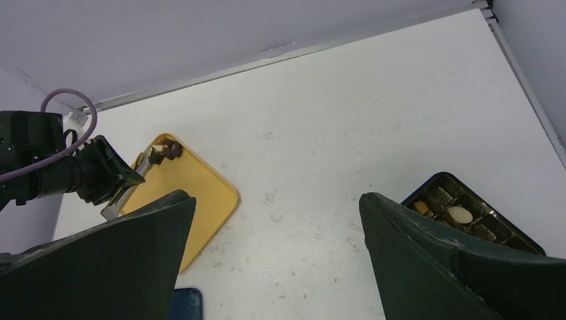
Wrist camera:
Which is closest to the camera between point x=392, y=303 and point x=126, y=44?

Point x=392, y=303.

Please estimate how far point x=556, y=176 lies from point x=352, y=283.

Around 383 millimeters.

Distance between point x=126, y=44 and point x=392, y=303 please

Around 797 millimeters.

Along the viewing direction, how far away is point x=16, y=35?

Around 649 millimeters.

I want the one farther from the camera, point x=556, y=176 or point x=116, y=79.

Point x=116, y=79.

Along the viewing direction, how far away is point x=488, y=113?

Around 544 millimeters.

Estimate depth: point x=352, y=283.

Around 501 millimeters.

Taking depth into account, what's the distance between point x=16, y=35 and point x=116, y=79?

Around 216 millimeters.

